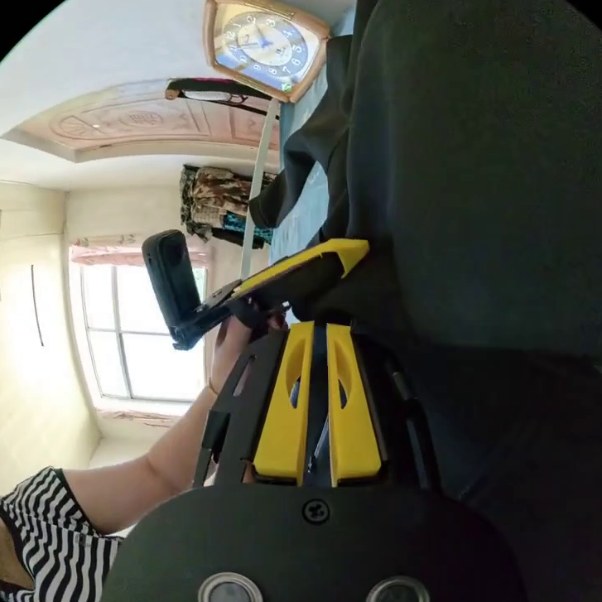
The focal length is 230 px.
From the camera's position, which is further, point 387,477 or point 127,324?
point 127,324

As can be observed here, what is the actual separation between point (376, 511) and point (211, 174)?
76.97 inches

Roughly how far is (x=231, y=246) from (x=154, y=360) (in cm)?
193.3

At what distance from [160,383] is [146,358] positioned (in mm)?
450

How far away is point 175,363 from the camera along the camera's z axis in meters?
2.89

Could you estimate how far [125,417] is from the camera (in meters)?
2.57

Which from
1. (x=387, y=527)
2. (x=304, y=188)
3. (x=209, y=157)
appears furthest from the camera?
(x=209, y=157)

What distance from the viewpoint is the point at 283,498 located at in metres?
0.04

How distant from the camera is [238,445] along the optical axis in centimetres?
6.0

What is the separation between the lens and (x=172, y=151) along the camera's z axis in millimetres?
1315

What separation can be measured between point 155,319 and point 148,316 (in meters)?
0.10

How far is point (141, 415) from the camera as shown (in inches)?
104.77

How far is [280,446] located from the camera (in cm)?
6.0

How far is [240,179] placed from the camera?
1589 mm

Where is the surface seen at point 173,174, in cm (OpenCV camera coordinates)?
(-115.4, -116.7, 178.9)

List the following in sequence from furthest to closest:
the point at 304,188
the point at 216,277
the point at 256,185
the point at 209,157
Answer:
the point at 216,277
the point at 209,157
the point at 256,185
the point at 304,188

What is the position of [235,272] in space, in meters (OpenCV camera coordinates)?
(-0.717, -0.325, 2.502)

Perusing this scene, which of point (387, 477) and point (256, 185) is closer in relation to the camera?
point (387, 477)

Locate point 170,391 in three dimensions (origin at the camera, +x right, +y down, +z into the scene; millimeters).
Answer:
(-1975, 1271, 2983)

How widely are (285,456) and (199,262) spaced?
8.452 ft

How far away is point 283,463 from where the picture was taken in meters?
0.06

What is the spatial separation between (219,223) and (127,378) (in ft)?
8.90

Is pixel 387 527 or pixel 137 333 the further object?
pixel 137 333
